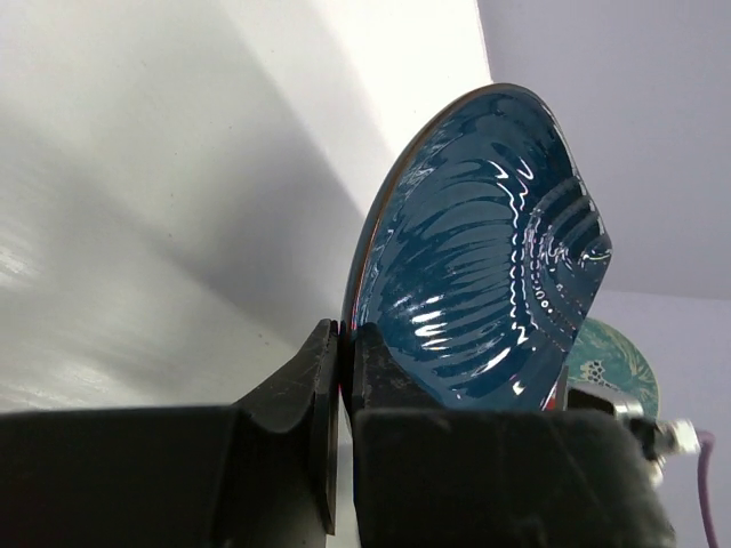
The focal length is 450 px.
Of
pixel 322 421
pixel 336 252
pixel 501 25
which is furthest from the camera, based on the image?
pixel 501 25

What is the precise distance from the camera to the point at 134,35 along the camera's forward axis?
15.3 cm

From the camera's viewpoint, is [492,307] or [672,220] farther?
[672,220]

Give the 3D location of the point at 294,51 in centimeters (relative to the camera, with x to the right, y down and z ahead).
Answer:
(-3.9, -11.9, 23.1)

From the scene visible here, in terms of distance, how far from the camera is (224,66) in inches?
7.48

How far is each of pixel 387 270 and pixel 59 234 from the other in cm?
10.5

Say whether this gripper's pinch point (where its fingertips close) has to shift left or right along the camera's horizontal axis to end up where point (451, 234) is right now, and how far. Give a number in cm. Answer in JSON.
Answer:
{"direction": "right", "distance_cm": 4.0}

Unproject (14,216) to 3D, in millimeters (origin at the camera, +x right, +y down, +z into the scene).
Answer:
(-100, -18, 125)

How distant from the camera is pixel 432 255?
17.8 centimetres

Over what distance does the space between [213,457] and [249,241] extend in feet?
0.591

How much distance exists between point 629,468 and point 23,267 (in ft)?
0.502

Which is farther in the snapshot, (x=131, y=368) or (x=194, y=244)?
(x=194, y=244)

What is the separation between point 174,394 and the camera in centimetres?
17.6

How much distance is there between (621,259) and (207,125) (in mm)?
896

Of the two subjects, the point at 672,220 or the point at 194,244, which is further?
the point at 672,220

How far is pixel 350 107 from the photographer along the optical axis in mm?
282

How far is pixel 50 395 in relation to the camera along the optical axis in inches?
5.34

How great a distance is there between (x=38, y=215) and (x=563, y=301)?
234mm

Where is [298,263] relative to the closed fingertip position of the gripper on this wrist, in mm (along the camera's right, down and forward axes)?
(-32, -26, 95)

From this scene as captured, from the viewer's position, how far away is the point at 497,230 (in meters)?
0.206

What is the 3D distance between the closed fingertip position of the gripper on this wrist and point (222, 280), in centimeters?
7.6

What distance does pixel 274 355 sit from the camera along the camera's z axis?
0.230 meters

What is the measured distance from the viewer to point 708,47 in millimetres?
504

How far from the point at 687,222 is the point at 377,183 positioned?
26.50 inches

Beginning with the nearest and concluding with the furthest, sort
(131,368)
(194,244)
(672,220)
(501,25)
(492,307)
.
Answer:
(131,368)
(194,244)
(492,307)
(501,25)
(672,220)

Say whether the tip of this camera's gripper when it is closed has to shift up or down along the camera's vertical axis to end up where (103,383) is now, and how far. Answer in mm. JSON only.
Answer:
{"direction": "down", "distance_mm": 19}

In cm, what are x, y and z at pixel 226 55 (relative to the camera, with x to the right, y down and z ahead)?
(-6.1, -9.7, 19.1)
